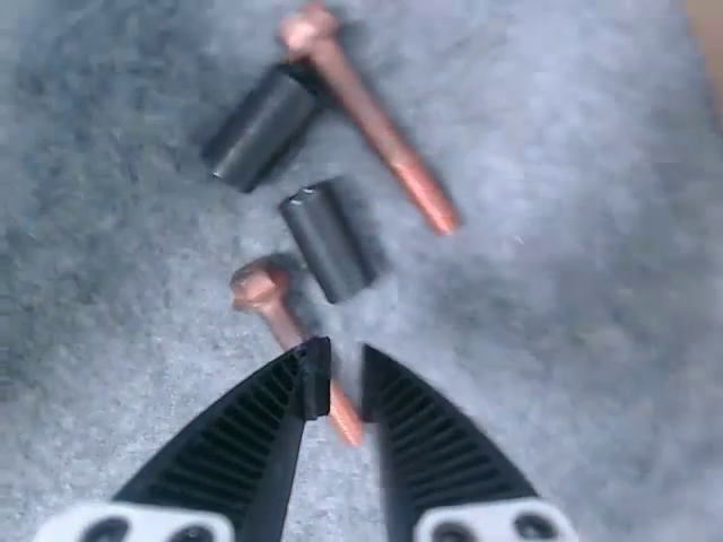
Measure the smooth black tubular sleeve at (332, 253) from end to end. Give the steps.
Real size ≈ 3.4 cm
Endpoints: (305, 187), (350, 296)
Apparent size = sqrt((350 - 305)^2 + (296 - 187)^2) = 118 px
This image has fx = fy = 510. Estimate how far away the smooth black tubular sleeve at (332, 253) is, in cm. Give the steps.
Distance = focal length * real size / apparent size = 510 * 3.4 / 118 = 14.7 cm
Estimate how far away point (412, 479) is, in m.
0.089
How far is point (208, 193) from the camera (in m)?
0.158
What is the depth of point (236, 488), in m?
0.083
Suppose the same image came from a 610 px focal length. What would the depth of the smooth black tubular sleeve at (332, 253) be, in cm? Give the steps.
Distance = focal length * real size / apparent size = 610 * 3.4 / 118 = 17.6 cm
